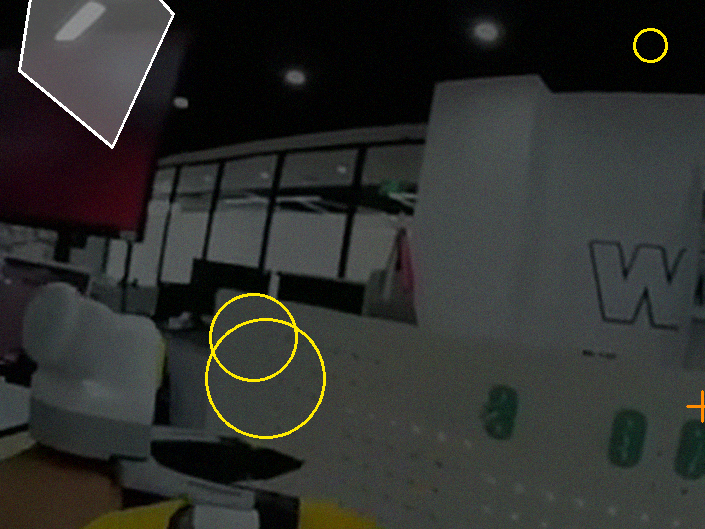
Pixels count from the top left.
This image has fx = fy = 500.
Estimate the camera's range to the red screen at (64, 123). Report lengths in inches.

About 29.4 inches.

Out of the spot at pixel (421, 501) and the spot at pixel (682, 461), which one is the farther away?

The spot at pixel (421, 501).

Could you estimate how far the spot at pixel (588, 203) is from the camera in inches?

About 103.6 inches.

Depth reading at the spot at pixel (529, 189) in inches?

About 105.3 inches.

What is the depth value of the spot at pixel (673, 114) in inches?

About 93.3 inches.

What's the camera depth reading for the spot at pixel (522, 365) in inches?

About 14.3 inches.

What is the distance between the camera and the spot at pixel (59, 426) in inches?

About 7.5 inches.

